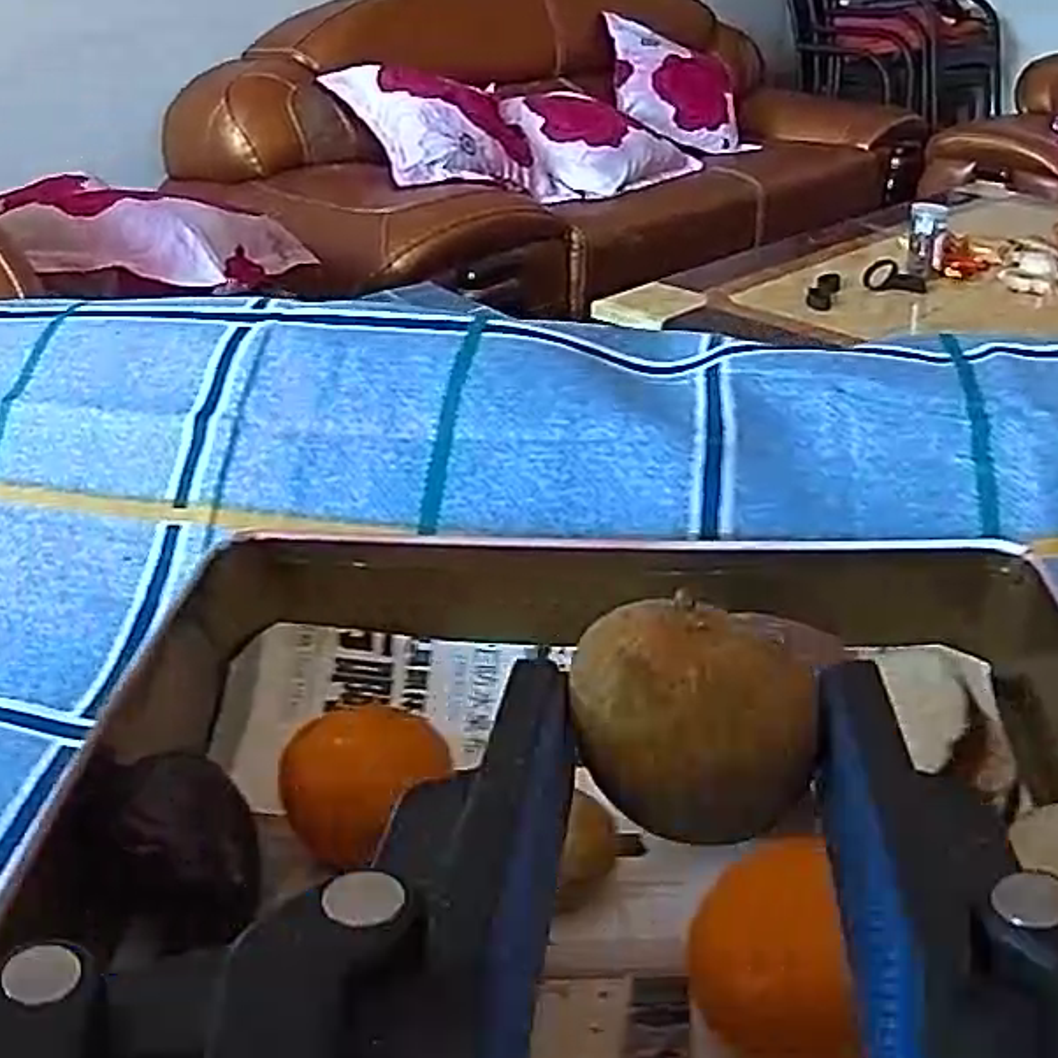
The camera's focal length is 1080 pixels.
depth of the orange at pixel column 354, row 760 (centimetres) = 20
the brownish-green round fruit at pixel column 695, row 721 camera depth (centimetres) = 11
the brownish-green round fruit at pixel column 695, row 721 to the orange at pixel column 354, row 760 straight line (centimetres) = 12
